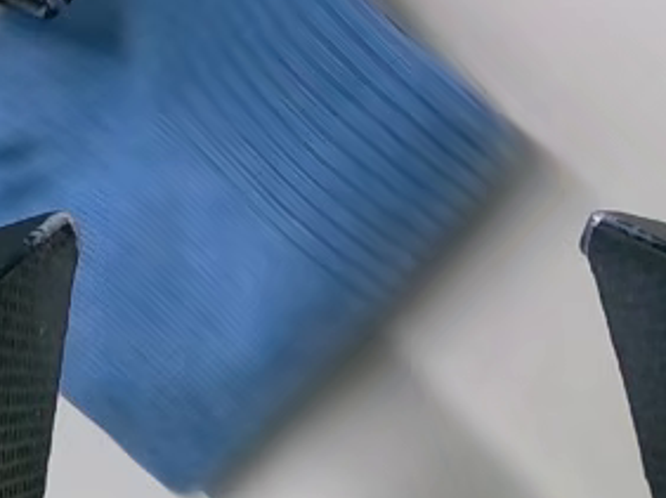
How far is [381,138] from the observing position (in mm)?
146

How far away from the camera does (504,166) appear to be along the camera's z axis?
156 mm

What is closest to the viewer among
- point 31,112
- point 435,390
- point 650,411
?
point 650,411

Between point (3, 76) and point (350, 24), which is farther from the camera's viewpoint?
point (3, 76)

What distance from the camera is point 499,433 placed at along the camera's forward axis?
140 millimetres

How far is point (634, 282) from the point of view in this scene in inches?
3.88

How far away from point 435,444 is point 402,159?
0.142 feet

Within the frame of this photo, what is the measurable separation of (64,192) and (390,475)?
77 mm

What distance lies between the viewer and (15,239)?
0.087 metres

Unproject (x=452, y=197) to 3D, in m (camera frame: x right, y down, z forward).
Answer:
(0.018, -0.008, 0.144)

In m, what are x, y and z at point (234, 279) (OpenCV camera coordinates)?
(-0.016, 0.005, 0.148)

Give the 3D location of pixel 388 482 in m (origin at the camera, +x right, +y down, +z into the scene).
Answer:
(0.008, 0.035, 0.145)

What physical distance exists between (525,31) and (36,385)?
11.1cm

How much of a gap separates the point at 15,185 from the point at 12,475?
0.353ft

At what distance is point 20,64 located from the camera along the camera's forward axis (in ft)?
0.600

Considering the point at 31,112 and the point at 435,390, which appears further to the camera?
the point at 31,112

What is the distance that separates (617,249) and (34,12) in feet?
0.351

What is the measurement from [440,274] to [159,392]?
49 mm

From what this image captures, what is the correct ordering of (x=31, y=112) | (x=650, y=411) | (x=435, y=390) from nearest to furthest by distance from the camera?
(x=650, y=411) < (x=435, y=390) < (x=31, y=112)

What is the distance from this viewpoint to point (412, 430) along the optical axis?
14.6 cm

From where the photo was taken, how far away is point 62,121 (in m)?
0.175

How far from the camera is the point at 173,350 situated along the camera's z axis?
0.491 ft
